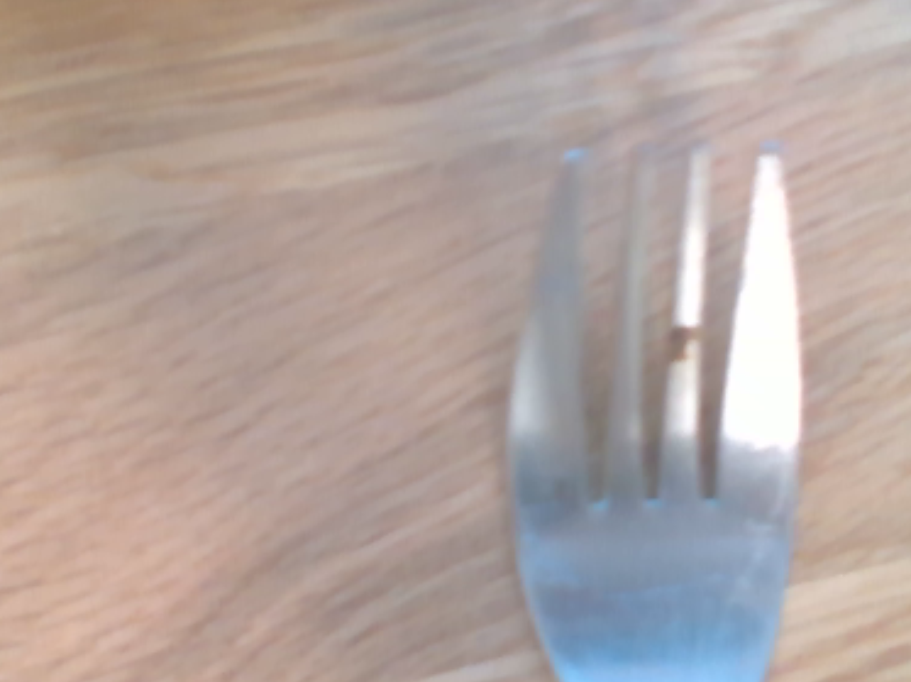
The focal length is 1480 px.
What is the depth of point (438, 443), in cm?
13.5
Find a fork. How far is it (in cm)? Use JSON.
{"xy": [650, 585], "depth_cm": 13.0}
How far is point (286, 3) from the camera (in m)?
0.137
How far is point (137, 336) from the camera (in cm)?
13.5
